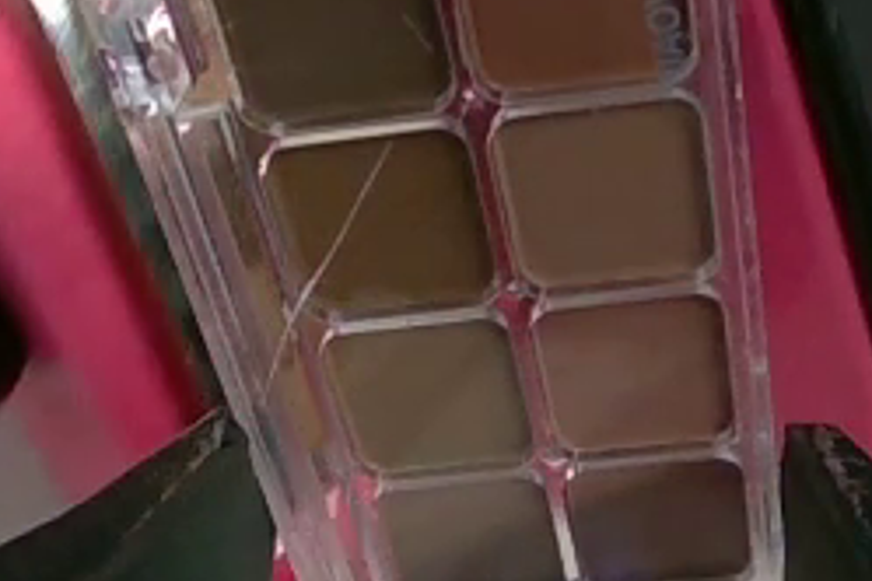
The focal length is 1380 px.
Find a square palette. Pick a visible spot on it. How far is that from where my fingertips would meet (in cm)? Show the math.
Where the fingertips would meet: at (526, 448), depth: about 14.9 cm
Square palette: at (428, 89), depth: about 11.9 cm
Forward = object depth - fingertip depth = 11.9 - 14.9 = -3.0 cm
Right of the fingertips: about -0.7 cm
Down from the fingertips: about -3.4 cm
Distance = sqrt(forward^2 + right^2 + down^2) = sqrt((-3.0)^2 + (-0.7)^2 + (-3.4)^2) = 4.6 cm
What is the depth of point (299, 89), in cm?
12.0
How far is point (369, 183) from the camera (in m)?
0.125
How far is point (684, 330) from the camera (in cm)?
13.3
